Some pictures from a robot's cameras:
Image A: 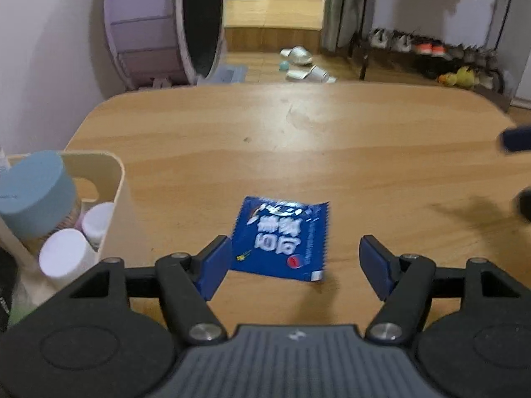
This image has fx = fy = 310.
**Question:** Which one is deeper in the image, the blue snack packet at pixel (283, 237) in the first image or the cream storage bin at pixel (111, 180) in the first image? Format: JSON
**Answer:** {"answer": "blue snack packet"}

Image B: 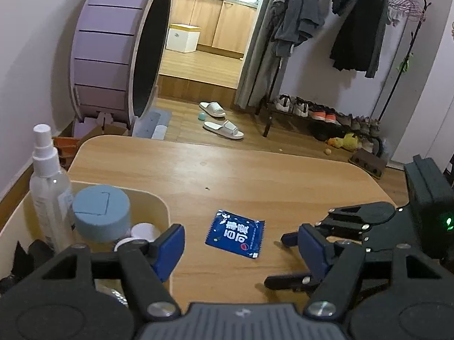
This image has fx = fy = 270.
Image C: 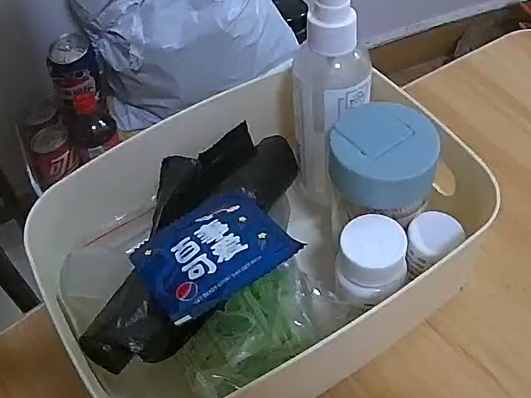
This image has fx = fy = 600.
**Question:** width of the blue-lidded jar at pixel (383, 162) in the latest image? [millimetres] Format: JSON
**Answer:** {"answer_mm": 47}

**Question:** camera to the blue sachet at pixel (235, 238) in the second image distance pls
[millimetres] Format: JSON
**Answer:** {"answer_mm": 313}

